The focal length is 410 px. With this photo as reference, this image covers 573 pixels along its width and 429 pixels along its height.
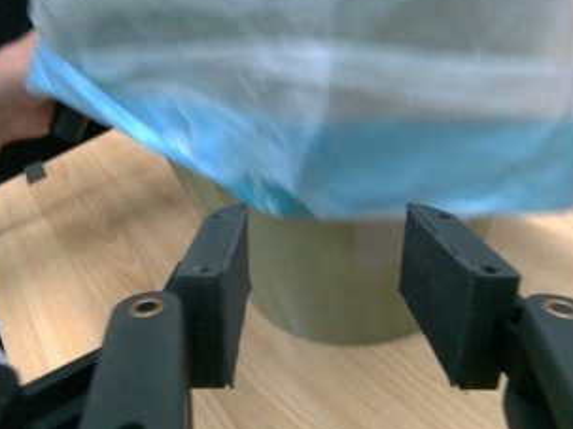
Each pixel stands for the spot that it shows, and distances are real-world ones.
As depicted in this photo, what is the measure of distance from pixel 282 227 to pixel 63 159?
0.42 metres

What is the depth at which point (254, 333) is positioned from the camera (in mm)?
250

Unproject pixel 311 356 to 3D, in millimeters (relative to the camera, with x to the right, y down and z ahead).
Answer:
(14, 80, 231)

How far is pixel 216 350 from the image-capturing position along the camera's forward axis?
0.08 metres

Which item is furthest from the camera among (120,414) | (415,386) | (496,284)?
(415,386)

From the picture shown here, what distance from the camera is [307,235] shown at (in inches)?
7.02

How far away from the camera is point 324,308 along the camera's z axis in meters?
0.21

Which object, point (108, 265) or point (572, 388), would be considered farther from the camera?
point (108, 265)

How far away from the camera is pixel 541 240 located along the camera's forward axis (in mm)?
257

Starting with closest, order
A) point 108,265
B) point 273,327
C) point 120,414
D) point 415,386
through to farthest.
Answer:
point 120,414, point 415,386, point 273,327, point 108,265

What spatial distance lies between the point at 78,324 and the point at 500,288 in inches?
11.37

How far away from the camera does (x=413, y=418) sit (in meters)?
0.20

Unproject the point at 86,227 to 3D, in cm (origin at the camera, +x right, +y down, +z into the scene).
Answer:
(-18.2, 1.2, 37.4)

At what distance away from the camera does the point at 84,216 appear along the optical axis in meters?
0.39

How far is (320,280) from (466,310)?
125 mm

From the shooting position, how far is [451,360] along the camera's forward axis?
0.258ft

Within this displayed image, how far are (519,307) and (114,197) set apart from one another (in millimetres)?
393

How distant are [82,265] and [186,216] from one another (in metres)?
0.09

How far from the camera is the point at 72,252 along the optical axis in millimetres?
350

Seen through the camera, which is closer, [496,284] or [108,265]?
[496,284]

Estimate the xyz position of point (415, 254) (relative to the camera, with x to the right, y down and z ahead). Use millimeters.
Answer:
(30, 9, 95)

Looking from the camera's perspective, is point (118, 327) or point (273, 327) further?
point (273, 327)

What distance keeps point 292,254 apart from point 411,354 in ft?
0.30
